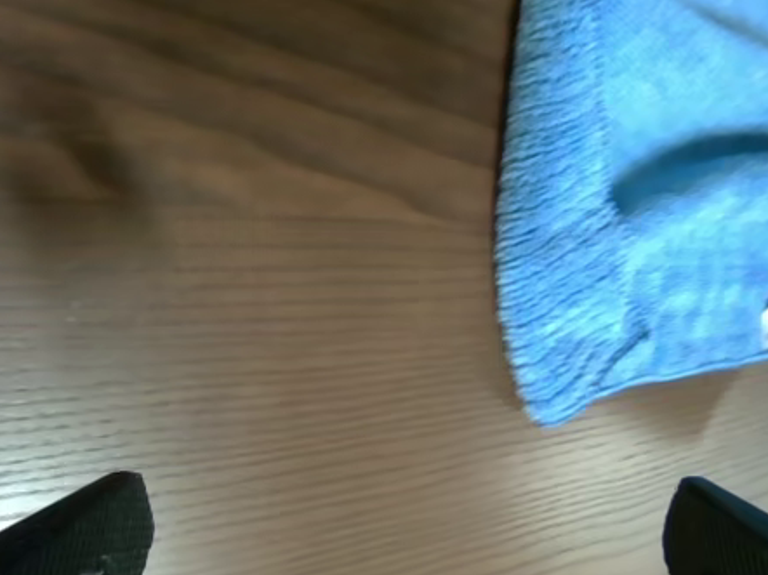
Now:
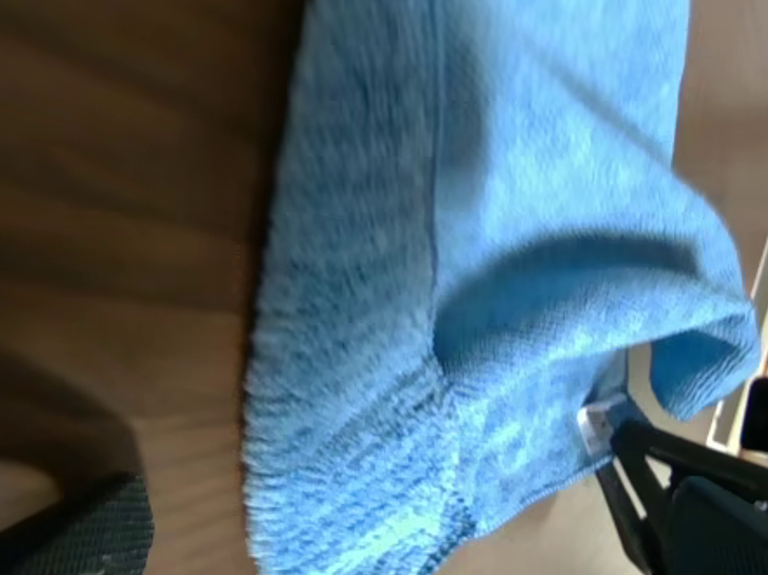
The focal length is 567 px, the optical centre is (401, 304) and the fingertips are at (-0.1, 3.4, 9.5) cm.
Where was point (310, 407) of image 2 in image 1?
[533, 215]
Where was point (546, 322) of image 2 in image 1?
[697, 185]
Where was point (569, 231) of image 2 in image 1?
[725, 129]
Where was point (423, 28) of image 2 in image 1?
out of view
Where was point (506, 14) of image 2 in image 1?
out of view
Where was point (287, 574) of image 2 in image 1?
[523, 326]
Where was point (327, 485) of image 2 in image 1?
[544, 268]
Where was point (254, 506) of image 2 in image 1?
[502, 283]
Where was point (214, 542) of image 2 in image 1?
[480, 309]
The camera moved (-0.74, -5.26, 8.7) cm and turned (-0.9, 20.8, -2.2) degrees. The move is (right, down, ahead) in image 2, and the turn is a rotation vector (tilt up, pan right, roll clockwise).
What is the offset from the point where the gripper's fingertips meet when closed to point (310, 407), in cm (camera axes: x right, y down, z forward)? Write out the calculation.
In image 1: (533, 215)
Lens distortion: small
Corrected for the turn = (533, 215) rotated by (0.9, -20.8, 2.2) degrees = (328, 209)
Shift in y = 209 - 407 = -198 px
Pixels from centre = 209 - 304 = -95 px
Depth = (focal length * move down - pixels from centre * move ahead) / shift = (567 * (-5.26) - (-95) * 8.7) / (-198) = (-2982.42 - (-826.5)) / (-198) = -2155.92 / (-198) = 10.9 cm
Right of the camera = (x - centre x) * depth / focal length = (310 - 401) * 10.9 / 567 = -1.7 cm
Down from the camera = (y - centre y) * depth / focal length = (407 - 304) * 10.9 / 567 = 2.0 cm
Offset = (right, down, depth) - fingertips = (-1.7, 2.0, 10.9) - (-0.1, 3.4, 9.5) = (-1.6, -1.4, 1.4) cm
Between the fingers? no
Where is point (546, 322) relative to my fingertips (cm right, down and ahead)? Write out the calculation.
In image 1: (697, 185)
Lens distortion: small
Corrected for the turn = (697, 185) rotated by (0.9, -20.8, 2.2) degrees = (473, 196)
Shift in y = 196 - 322 = -126 px
Pixels from centre = 196 - 304 = -108 px
Depth = (focal length * move down - pixels from centre * move ahead) / shift = (567 * (-5.26) - (-108) * 8.7) / (-126) = (-2982.42 - (-939.6)) / (-126) = -2042.82 / (-126) = 16.2 cm
Right of the camera = (x - centre x) * depth / focal length = (546 - 401) * 16.2 / 567 = 4.1 cm
Down from the camera = (y - centre y) * depth / focal length = (322 - 304) * 16.2 / 567 = 0.5 cm
Offset = (right, down, depth) - fingertips = (4.1, 0.5, 16.2) - (-0.1, 3.4, 9.5) = (4.2, -2.9, 6.7) cm
Between the fingers? no
